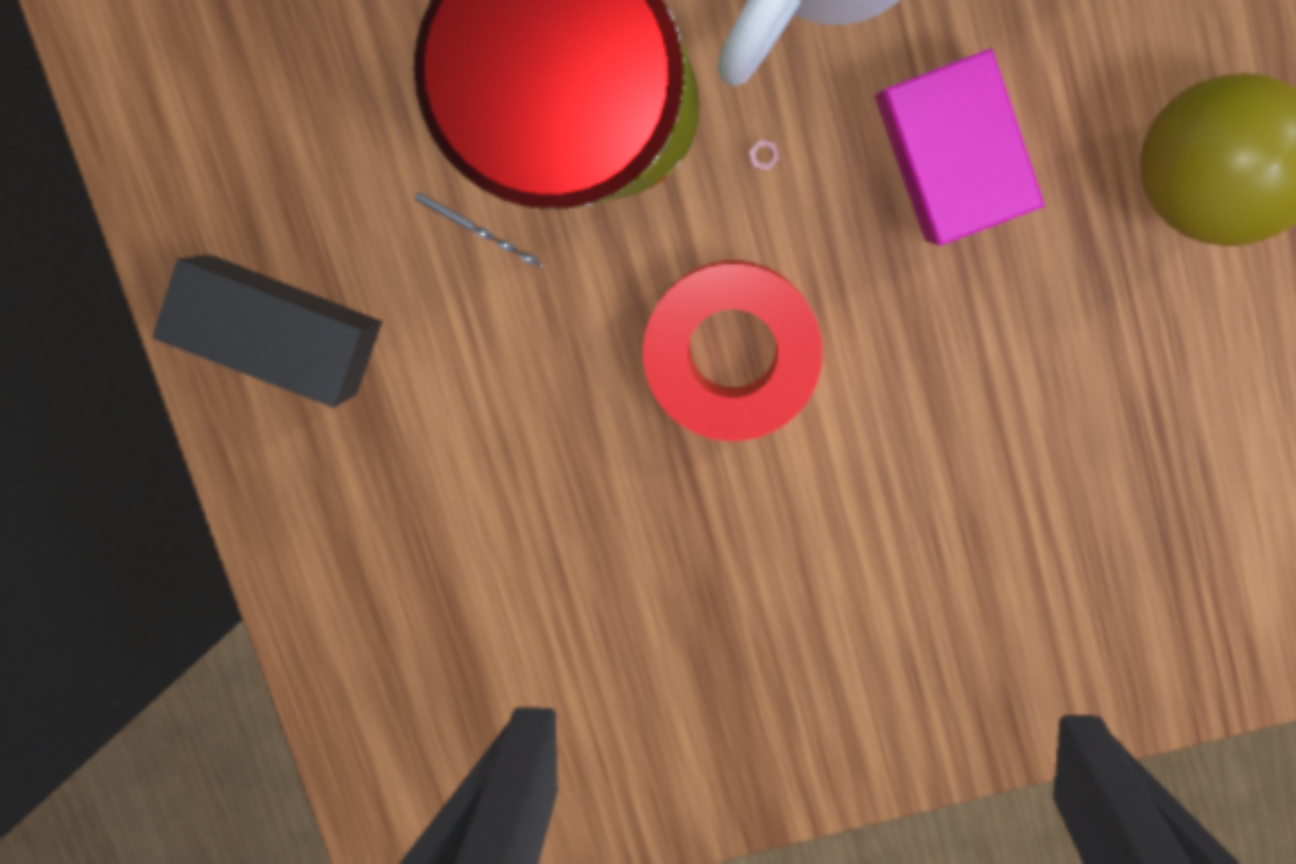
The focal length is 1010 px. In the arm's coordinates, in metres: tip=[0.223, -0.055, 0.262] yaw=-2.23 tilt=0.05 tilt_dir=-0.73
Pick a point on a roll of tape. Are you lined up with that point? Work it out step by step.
Roll of tape: at (756, 396)
Where the gripper would land: (760, 394)
Offset right in the picture: about -0.002 m
Offset up in the picture: about 0.000 m
Picture right, in the arm's axes = (cos(yaw), sin(yaw)) = (cos(-2.23), sin(-2.23)) = (-0.612, -0.790)
Picture up, in the arm's axes = (-sin(yaw), cos(yaw)) = (0.790, -0.612)
Move = offset right * picture right + offset up * picture up = -0.002 * (-0.612, -0.790) + 0.000 * (0.790, -0.612) = (0.001, 0.002) m
Goal = tip + move = (0.223, -0.055) + (0.001, 0.002) = (0.224, -0.053) m
Length of the move = sqrt(0.001^2 + 0.002^2) = 0.002 m
Lined up (within 0.02 m)? 0.002 < 0.02, so yes
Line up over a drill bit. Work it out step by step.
Drill bit: at (473, 227)
Where the gripper would land: (760, 394)
Offset right in the picture: about -0.105 m
Offset up in the picture: about 0.058 m
Picture right, in the arm's axes = (cos(yaw), sin(yaw)) = (cos(-2.23), sin(-2.23)) = (-0.612, -0.790)
Picture up, in the arm's axes = (-sin(yaw), cos(yaw)) = (0.790, -0.612)
Move = offset right * picture right + offset up * picture up = -0.105 * (-0.612, -0.790) + 0.058 * (0.790, -0.612) = (0.110, 0.047) m
Goal = tip + move = (0.223, -0.055) + (0.110, 0.047) = (0.333, -0.008) m
Length of the move = sqrt(0.110^2 + 0.047^2) = 0.120 m
Lined up before the move (within 0.02 m)? 0.120 >= 0.02, so no
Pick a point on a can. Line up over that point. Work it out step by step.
Can: at (555, 73)
Where the gripper would land: (760, 394)
Offset right in the picture: about -0.053 m
Offset up in the picture: about 0.102 m
Picture right, in the arm's axes = (cos(yaw), sin(yaw)) = (cos(-2.23), sin(-2.23)) = (-0.612, -0.790)
Picture up, in the arm's axes = (-sin(yaw), cos(yaw)) = (0.790, -0.612)
Move = offset right * picture right + offset up * picture up = -0.053 * (-0.612, -0.790) + 0.102 * (0.790, -0.612) = (0.113, -0.021) m
Goal = tip + move = (0.223, -0.055) + (0.113, -0.021) = (0.336, -0.076) m
Length of the move = sqrt(0.113^2 + (-0.021)^2) = 0.115 m
Lined up before the move (within 0.02 m)? 0.115 >= 0.02, so no
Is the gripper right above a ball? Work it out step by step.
Ball: at (1236, 159)
Where the gripper would land: (760, 394)
Offset right in the picture: about 0.143 m
Offset up in the picture: about 0.083 m
Picture right, in the arm's axes = (cos(yaw), sin(yaw)) = (cos(-2.23), sin(-2.23)) = (-0.612, -0.790)
Picture up, in the arm's axes = (-sin(yaw), cos(yaw)) = (0.790, -0.612)
Move = offset right * picture right + offset up * picture up = 0.143 * (-0.612, -0.790) + 0.083 * (0.790, -0.612) = (-0.022, -0.164) m
Goal = tip + move = (0.223, -0.055) + (-0.022, -0.164) = (0.201, -0.219) m
Length of the move = sqrt((-0.022)^2 + (-0.164)^2) = 0.165 m
Lined up (within 0.02 m)? 0.165 >= 0.02, so no
